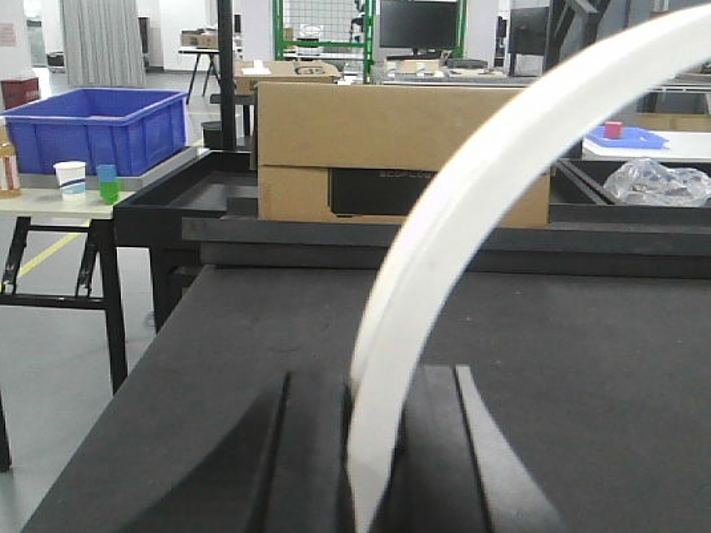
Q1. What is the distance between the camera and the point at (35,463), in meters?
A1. Close to 1.739 m.

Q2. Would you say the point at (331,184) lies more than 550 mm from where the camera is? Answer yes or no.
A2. Yes

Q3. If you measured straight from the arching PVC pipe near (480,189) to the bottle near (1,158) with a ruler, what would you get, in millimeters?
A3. They're about 1600 mm apart.

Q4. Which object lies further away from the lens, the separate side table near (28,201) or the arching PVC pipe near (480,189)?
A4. The separate side table is further.

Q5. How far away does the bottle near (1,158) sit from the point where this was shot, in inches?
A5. I'd say 57.2 in.

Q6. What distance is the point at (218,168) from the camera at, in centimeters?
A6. 189.0 cm from the camera.

